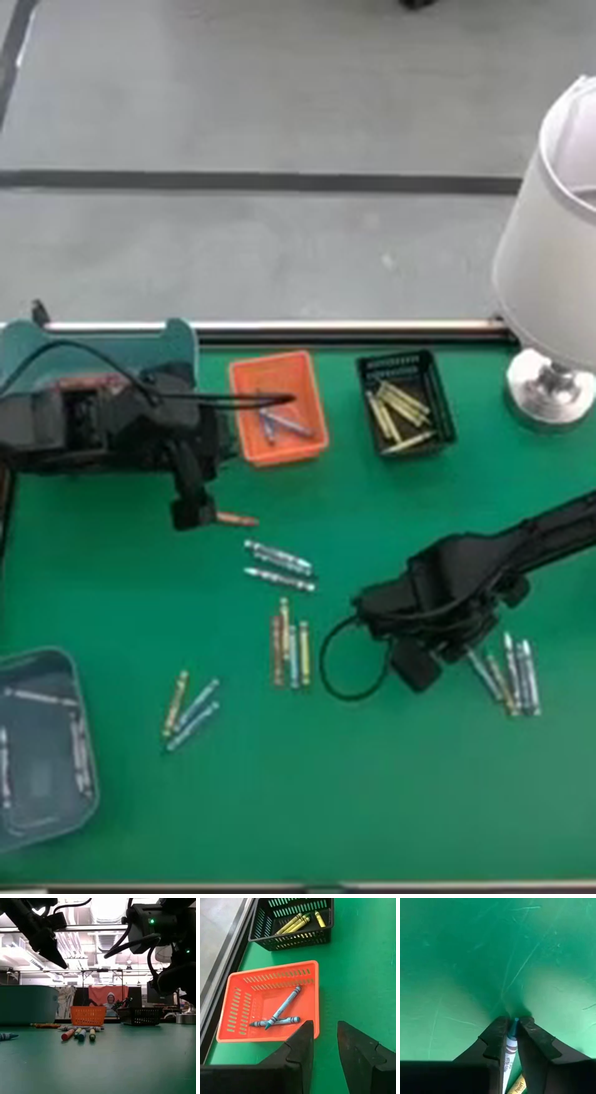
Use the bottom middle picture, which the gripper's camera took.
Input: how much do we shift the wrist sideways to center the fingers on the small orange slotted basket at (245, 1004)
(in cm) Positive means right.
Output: -12.4
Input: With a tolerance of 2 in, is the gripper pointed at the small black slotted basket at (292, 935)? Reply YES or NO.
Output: NO
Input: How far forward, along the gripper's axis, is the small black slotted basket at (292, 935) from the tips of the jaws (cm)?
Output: 22.8
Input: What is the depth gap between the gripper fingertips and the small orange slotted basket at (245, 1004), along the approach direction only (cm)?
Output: 19.1
